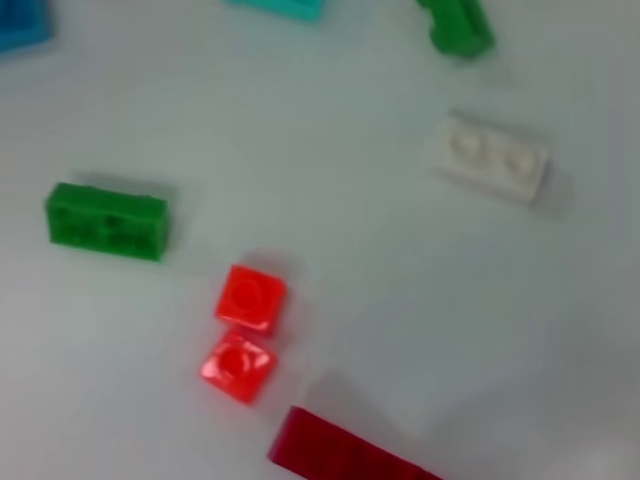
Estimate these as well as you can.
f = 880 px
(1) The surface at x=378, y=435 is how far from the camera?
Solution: It's roughly 9.7 inches from the lens.
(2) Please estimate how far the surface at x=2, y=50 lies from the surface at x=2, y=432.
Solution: Approximately 4.5 inches.
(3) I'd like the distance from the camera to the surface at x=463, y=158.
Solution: The camera is 10.2 inches from the surface at x=463, y=158.
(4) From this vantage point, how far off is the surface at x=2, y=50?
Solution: The surface at x=2, y=50 sits about 10.9 inches away.
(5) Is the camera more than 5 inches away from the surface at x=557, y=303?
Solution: yes
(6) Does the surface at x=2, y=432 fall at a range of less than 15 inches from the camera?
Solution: yes
